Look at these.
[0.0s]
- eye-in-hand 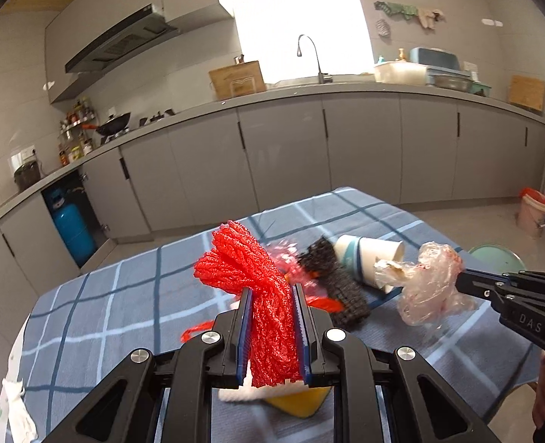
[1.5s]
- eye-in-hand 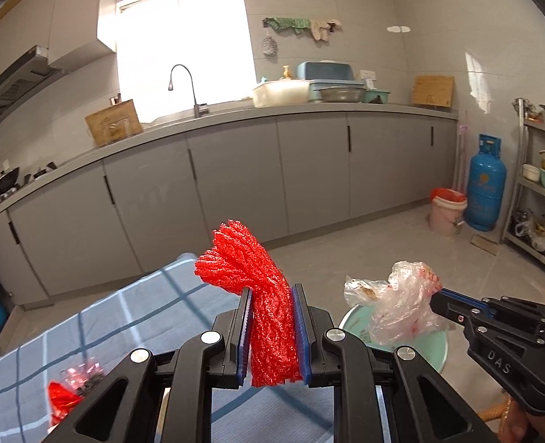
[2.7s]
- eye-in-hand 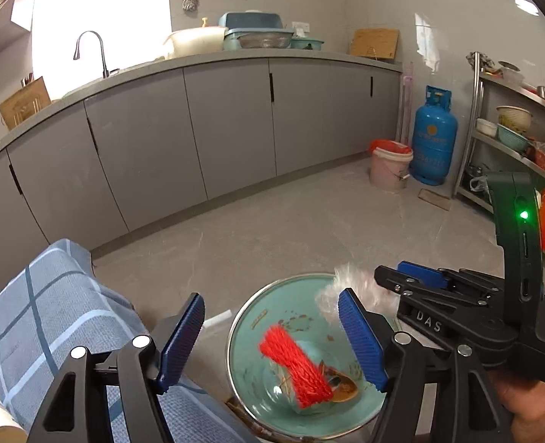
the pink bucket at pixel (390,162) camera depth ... 1.14 metres
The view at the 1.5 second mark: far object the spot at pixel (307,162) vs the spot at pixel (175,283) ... the spot at pixel (307,162)
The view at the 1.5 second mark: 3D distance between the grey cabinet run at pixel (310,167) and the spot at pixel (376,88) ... 1.24 metres
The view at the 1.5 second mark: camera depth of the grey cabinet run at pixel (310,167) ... 1.19 metres
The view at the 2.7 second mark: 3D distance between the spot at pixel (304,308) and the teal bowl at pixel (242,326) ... 0.13 metres
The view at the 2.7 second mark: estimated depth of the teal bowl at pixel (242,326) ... 0.27 metres
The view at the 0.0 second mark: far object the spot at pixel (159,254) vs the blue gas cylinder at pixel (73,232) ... the blue gas cylinder at pixel (73,232)
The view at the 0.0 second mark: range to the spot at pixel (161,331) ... 0.27 metres
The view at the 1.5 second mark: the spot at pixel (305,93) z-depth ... 1.06 metres
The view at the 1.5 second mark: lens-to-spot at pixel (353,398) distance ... 0.04 metres
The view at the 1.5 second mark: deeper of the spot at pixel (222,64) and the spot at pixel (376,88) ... the spot at pixel (376,88)
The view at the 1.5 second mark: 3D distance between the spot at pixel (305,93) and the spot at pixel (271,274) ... 1.17 metres
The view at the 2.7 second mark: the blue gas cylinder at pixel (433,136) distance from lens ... 1.13 metres
